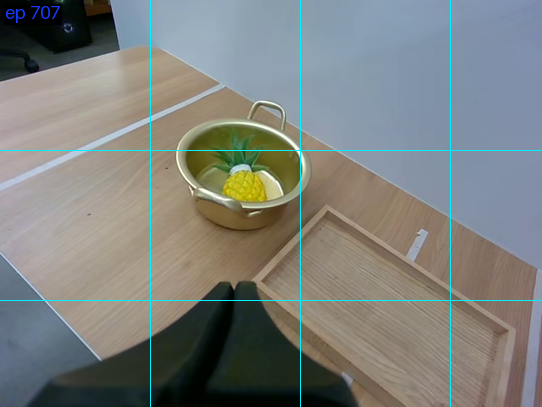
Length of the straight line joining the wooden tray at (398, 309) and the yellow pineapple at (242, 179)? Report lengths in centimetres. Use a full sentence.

The distance separating the wooden tray at (398, 309) and the yellow pineapple at (242, 179) is roughly 23.5 cm.

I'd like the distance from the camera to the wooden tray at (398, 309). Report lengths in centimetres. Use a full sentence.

The distance from the camera to the wooden tray at (398, 309) comes out to 37.2 cm.

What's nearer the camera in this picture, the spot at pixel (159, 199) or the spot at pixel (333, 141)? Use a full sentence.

Looking at the spot at pixel (159, 199) and the spot at pixel (333, 141), the camera sits closer to the spot at pixel (159, 199).

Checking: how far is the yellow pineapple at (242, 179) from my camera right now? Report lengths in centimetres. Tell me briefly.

The yellow pineapple at (242, 179) sits 39.7 cm from the camera.

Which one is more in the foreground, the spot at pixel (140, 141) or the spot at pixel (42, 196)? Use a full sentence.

Between the spot at pixel (42, 196) and the spot at pixel (140, 141), the nearer to the camera turns out to be the spot at pixel (42, 196).

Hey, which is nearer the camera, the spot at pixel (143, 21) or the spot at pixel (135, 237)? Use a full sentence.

Between the spot at pixel (143, 21) and the spot at pixel (135, 237), the one closer to the camera is the spot at pixel (135, 237).

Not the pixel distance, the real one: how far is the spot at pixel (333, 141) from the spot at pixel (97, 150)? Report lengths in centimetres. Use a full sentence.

Measured point to point, the spot at pixel (333, 141) and the spot at pixel (97, 150) are 36.6 cm apart.

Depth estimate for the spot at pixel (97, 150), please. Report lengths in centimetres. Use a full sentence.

From the viewpoint of this photo, the spot at pixel (97, 150) is 46.4 cm away.

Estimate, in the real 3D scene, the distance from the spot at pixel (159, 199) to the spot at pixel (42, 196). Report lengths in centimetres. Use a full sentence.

Measured in 3D, the distance from the spot at pixel (159, 199) to the spot at pixel (42, 196) is 13.6 cm.

